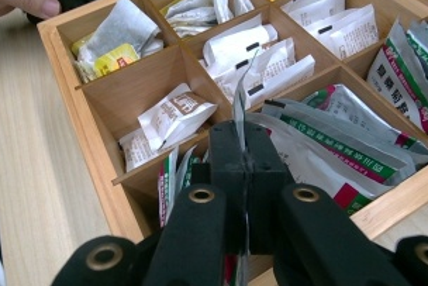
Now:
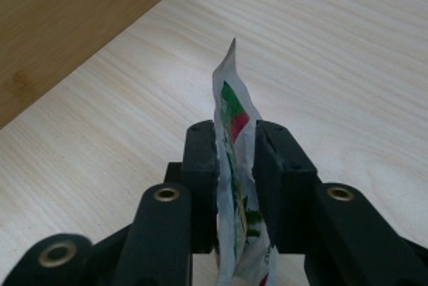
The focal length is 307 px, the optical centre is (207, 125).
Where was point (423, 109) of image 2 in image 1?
out of view
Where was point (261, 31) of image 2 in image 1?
out of view
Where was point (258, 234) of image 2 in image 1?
moved
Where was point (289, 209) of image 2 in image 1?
on the gripper
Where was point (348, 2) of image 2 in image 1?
out of view
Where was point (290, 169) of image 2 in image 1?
on the gripper
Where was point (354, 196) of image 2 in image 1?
on the gripper
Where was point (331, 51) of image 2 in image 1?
out of view
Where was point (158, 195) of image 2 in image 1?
on the gripper
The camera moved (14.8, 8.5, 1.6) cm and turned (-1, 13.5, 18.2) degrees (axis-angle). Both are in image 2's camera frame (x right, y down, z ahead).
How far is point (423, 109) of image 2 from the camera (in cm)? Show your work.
Same point in image 1: out of view, so can't triangulate
Estimated depth ≈ 16.8 cm
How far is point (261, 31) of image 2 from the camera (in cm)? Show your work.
Same point in image 1: out of view, so can't triangulate
Estimated depth ≈ 20.4 cm
